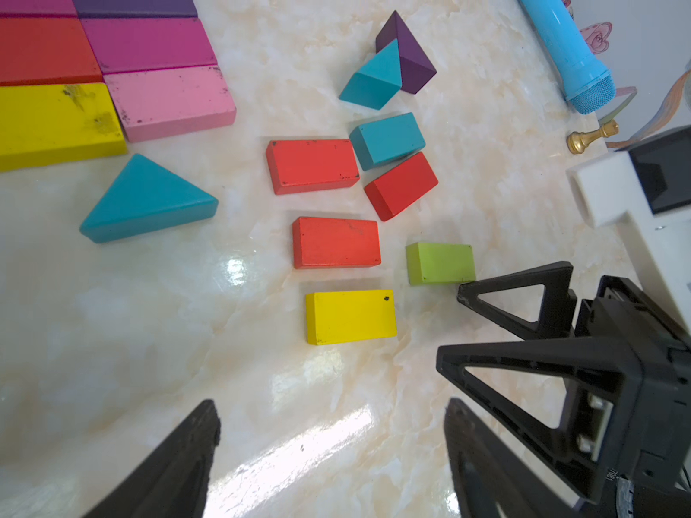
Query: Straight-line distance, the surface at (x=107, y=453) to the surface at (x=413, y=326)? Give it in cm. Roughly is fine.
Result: 19 cm
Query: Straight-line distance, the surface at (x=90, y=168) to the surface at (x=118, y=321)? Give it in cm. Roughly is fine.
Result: 8 cm
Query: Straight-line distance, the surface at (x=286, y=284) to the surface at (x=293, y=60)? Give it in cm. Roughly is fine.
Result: 16 cm
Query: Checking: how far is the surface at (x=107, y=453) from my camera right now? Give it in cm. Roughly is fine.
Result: 13 cm
